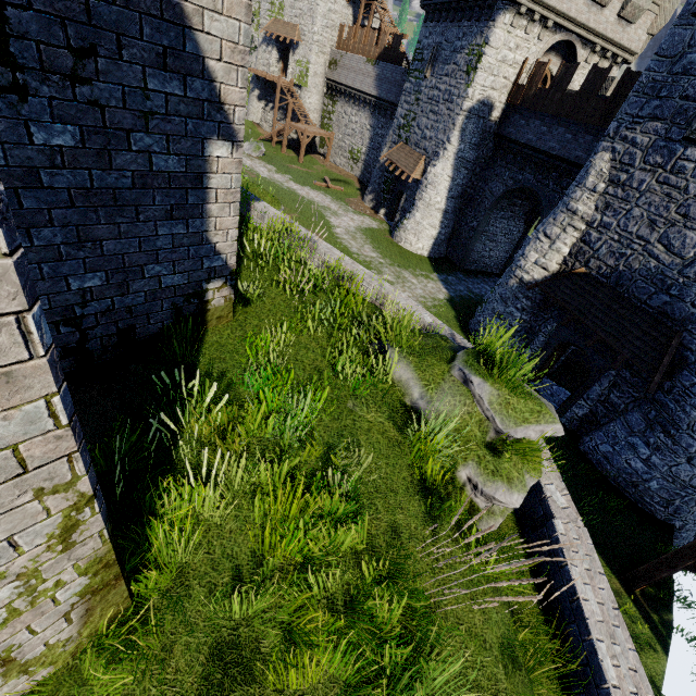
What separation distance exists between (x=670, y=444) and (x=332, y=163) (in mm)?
39283

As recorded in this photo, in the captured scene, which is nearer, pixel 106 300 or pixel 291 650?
pixel 291 650

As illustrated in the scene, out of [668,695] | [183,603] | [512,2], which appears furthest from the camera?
[512,2]

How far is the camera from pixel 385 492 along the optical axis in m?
4.38

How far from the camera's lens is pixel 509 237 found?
83.3ft

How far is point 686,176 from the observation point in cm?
1118

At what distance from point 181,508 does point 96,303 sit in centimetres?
266

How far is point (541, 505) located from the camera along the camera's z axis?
5.16m

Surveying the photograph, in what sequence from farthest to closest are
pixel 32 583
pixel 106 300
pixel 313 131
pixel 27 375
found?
pixel 313 131
pixel 106 300
pixel 32 583
pixel 27 375

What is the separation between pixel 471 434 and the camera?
5121 mm

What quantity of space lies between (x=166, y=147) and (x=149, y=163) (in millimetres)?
262

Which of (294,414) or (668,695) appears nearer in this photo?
(294,414)

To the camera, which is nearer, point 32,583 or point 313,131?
point 32,583

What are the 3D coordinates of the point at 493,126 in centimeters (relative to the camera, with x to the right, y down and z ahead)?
(928, -1414, 2223)

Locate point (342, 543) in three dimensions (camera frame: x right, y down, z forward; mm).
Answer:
(-65, 2113, 3768)

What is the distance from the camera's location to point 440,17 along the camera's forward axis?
76.8 ft

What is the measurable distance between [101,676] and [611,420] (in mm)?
15827

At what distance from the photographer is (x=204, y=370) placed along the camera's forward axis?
510cm

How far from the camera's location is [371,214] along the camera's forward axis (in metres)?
30.5

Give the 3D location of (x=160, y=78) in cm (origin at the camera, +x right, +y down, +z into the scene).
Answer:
(-185, -265, 342)

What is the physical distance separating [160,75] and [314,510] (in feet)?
15.7

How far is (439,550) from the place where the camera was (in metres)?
3.76

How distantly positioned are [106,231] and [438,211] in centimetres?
2400
